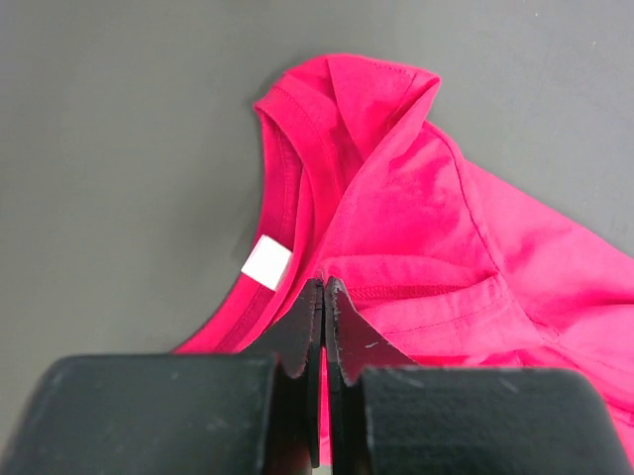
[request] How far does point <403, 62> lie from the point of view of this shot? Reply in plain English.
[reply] The range from the camera to point <403, 62> is 270 millimetres.
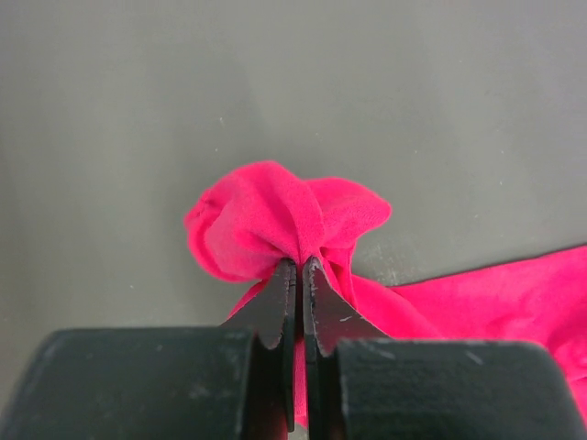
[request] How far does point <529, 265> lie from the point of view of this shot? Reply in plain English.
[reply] The range from the camera to point <529, 265> is 301 millimetres.
